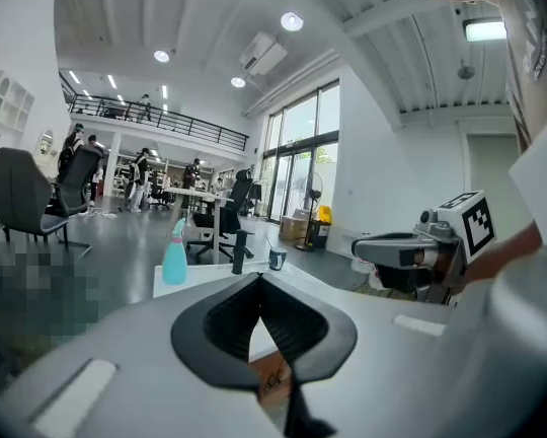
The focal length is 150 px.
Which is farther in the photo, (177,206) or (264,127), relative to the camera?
(264,127)

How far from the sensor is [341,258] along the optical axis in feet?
8.72

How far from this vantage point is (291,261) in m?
2.18

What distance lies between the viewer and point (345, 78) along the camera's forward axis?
2591 mm

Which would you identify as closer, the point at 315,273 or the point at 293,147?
the point at 315,273

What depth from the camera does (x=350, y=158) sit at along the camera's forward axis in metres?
2.74

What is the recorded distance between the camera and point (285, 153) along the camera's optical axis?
4.68 m

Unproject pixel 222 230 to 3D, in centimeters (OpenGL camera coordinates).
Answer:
(-56.6, -13.7, -164.5)

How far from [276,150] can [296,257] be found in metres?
3.98

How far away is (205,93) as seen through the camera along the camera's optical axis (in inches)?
175.59

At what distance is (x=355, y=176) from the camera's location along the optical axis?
8.856 ft

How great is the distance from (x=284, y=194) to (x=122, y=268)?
4308 millimetres

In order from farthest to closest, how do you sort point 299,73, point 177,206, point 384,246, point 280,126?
point 280,126 → point 299,73 → point 177,206 → point 384,246

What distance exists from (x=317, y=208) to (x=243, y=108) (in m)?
5.38

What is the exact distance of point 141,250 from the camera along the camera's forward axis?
133.6 centimetres

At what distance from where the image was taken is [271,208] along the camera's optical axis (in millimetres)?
5163

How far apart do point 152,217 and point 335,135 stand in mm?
4585

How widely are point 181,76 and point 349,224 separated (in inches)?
289.28

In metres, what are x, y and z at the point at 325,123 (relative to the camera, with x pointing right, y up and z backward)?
(1.431, 2.483, -3.509)

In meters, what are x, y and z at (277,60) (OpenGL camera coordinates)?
(0.231, 4.538, -3.082)

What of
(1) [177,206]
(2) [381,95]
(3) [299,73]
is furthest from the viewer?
(3) [299,73]

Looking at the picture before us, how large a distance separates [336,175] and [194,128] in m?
5.16

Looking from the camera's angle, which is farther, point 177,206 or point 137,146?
point 137,146
